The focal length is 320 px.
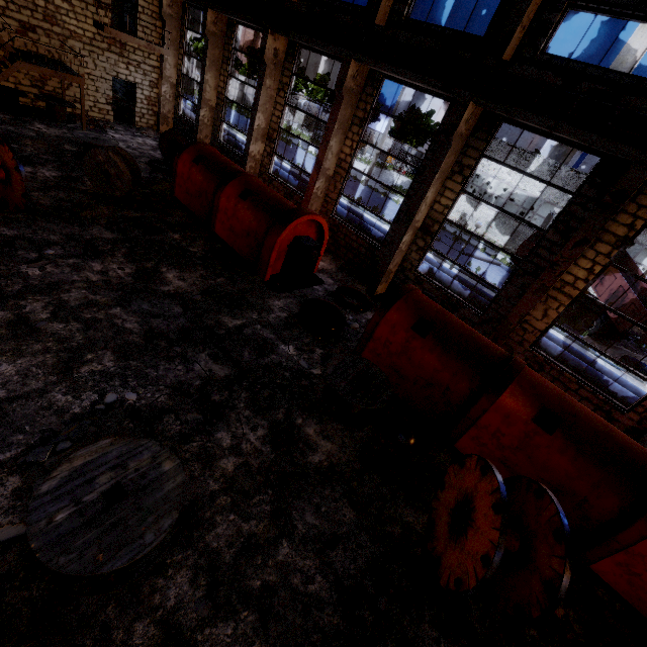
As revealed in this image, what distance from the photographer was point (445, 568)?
4.84m

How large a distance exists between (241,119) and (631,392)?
43525 millimetres

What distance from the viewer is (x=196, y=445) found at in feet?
17.8

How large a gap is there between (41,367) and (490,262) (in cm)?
2678

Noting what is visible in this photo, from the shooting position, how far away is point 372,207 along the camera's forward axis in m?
25.4

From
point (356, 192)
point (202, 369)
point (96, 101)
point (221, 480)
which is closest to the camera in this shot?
point (221, 480)

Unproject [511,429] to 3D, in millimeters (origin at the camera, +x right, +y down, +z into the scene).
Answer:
(3786, 2133, 6531)

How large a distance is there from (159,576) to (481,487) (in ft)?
14.9

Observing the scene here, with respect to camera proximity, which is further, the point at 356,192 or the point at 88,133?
the point at 356,192

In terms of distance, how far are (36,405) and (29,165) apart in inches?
416

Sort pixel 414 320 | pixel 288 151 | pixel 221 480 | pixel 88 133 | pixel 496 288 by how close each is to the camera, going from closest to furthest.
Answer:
pixel 221 480
pixel 414 320
pixel 496 288
pixel 88 133
pixel 288 151

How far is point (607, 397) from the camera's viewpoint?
30.0 feet

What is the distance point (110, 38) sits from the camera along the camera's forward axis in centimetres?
1633

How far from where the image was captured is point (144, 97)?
18719mm

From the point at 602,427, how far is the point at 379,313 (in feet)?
16.1

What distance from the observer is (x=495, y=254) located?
26594mm

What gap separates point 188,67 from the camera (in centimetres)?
3838

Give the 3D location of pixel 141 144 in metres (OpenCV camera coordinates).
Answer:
(-9.64, -9.48, 17.09)

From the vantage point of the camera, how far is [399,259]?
39.5 ft

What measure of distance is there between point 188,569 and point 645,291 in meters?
25.7

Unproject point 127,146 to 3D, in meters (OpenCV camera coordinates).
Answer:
(-9.77, -8.86, 16.16)

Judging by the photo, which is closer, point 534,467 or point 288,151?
point 534,467

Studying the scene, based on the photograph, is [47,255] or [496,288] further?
[496,288]
